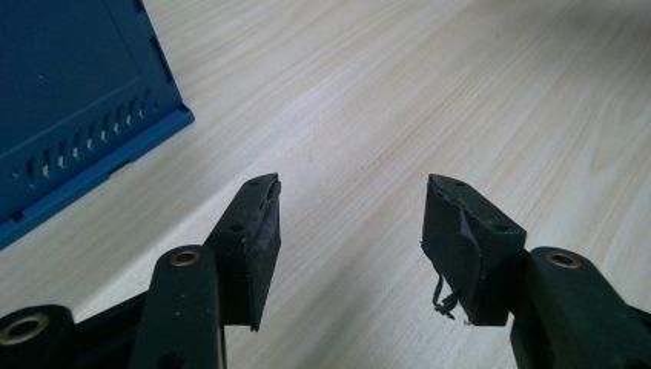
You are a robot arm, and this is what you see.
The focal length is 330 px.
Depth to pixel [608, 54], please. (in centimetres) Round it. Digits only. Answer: 22
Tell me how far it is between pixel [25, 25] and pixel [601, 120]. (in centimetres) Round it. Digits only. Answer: 27
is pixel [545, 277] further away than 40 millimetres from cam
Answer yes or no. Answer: yes
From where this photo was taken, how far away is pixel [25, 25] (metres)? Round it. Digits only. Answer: 0.10
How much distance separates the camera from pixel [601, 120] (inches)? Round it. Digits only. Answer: 8
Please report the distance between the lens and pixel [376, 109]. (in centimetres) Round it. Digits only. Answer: 19
